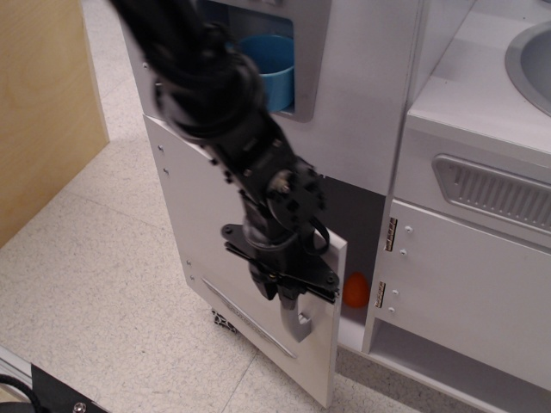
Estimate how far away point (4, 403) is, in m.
0.258
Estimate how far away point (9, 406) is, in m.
0.257
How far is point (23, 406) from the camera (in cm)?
25.7
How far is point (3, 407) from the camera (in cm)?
25.6
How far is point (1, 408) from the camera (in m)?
0.256
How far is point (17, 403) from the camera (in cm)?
25.8
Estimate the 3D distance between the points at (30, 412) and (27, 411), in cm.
0.1
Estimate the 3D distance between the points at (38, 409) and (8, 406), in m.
0.016
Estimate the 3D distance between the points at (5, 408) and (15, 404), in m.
0.005
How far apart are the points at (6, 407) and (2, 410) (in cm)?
0.2
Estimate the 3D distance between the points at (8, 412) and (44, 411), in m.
0.018
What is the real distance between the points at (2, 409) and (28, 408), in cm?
1.3
